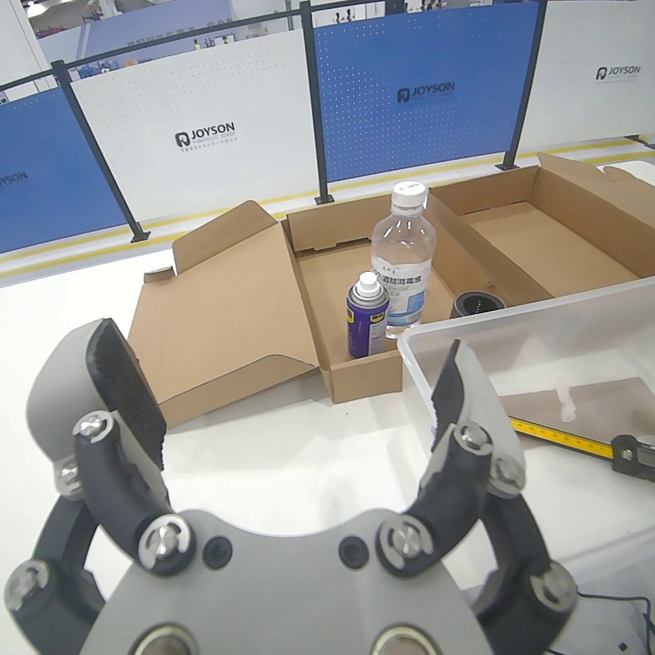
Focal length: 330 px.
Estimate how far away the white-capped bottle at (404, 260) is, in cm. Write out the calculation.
Actual size ≈ 5.8 cm
Opposite edges: (372, 260), (430, 260)
Size in the image = 430 - 372 = 58 px
Distance = focal length * actual size / size in the image = 330 * 5.8 / 58 = 33.0 cm
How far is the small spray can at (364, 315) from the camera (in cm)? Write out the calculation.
Actual size ≈ 4.0 cm
Opposite edges: (347, 315), (386, 315)
Size in the image = 386 - 347 = 39 px
Distance = focal length * actual size / size in the image = 330 * 4.0 / 39 = 33.8 cm
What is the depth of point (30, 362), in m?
0.49
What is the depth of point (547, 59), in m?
1.97
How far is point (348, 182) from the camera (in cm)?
249.0
